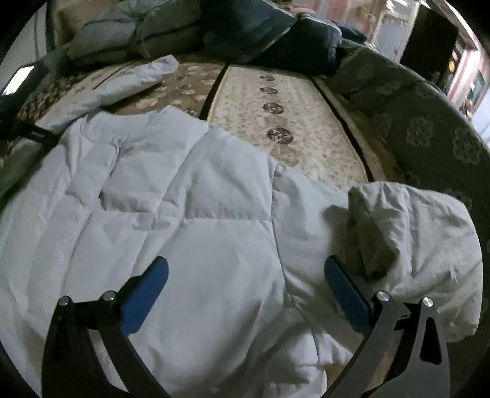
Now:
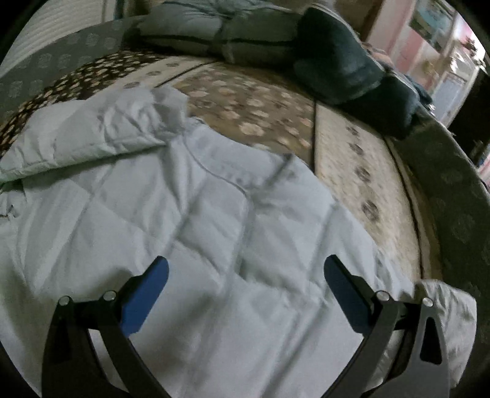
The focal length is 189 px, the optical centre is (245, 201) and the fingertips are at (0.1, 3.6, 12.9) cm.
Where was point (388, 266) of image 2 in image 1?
[295, 178]
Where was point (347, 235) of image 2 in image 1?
[216, 152]
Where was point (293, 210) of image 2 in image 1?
[152, 145]
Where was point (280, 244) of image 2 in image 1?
[134, 174]
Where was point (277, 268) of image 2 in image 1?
[128, 194]
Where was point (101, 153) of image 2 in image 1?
[31, 158]
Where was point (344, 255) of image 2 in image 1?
[213, 172]
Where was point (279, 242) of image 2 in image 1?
[133, 173]
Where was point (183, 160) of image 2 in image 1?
[77, 140]
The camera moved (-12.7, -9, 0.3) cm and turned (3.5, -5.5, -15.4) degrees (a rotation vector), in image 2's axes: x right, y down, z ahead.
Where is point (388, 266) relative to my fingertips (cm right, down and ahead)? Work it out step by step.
In image 1: (295, 178)
Lens distortion: too large to triangulate
Depth ≈ 20.2 cm
Right of the camera ≈ 20.6 cm
Down from the camera ≈ 9.4 cm
From the fingertips = (right, down, depth) - fingertips = (20.6, 9.4, 20.2) - (0.1, 3.6, 12.9) = (20.5, 5.8, 7.3) cm
Would the fingertips close on that exact spot? no
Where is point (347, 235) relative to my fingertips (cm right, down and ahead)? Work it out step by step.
In image 1: (216, 152)
Lens distortion: too large to triangulate
Depth ≈ 21.3 cm
Right of the camera ≈ 13.0 cm
Down from the camera ≈ 4.4 cm
From the fingertips = (right, down, depth) - fingertips = (13.0, 4.4, 21.3) - (0.1, 3.6, 12.9) = (12.9, 0.8, 8.4) cm
Would the fingertips close on that exact spot? no
